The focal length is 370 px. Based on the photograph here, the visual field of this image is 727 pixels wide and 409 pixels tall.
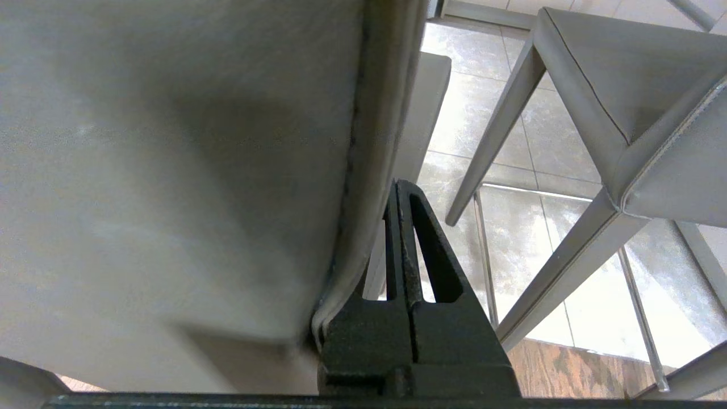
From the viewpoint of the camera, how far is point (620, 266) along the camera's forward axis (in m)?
0.98

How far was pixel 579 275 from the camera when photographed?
17.85 inches

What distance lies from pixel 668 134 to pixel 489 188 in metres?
0.82

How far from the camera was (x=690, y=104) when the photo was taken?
29.1 centimetres

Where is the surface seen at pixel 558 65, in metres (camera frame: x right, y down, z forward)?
(0.265, -0.191, 0.501)

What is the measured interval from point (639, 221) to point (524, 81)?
0.34 metres

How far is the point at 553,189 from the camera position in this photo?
1146mm

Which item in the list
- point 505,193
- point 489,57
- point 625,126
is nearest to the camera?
point 625,126

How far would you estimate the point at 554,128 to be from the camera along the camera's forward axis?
1.36 metres

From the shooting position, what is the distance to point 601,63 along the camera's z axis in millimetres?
467

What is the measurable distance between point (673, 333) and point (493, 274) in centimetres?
44.1

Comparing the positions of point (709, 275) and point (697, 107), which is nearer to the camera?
point (697, 107)

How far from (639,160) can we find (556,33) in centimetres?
28.3

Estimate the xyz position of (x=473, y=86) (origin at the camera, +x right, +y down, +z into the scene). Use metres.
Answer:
(0.441, -0.481, 1.490)

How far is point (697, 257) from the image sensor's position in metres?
1.03

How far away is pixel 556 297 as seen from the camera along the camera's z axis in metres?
0.49

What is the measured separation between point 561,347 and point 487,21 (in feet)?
5.68

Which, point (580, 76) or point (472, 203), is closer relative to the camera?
point (580, 76)

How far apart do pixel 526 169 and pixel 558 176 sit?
0.353ft

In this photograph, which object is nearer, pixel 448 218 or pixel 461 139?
pixel 448 218

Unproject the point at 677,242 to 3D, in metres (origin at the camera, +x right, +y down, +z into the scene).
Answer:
(0.914, 0.109, 1.062)

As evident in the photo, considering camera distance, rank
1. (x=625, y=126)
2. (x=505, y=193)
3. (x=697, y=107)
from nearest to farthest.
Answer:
(x=697, y=107)
(x=625, y=126)
(x=505, y=193)

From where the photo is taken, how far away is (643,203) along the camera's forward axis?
350mm
